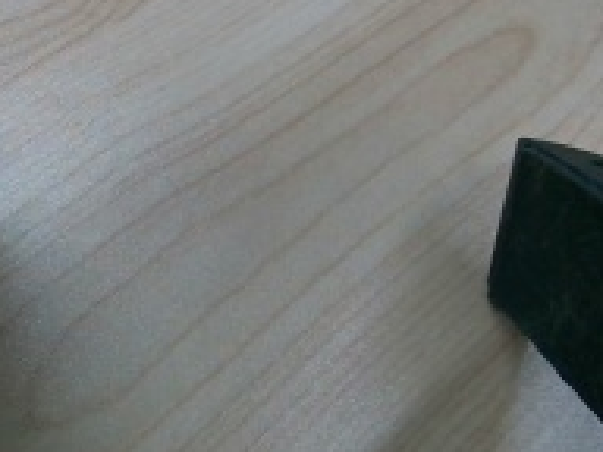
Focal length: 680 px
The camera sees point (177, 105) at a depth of 11.1 centimetres.
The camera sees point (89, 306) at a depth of 9.7 centimetres.
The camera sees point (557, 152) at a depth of 8.8 centimetres.
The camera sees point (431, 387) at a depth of 10.2 centimetres.
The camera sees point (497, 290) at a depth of 10.6 centimetres.
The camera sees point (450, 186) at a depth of 11.4 centimetres.
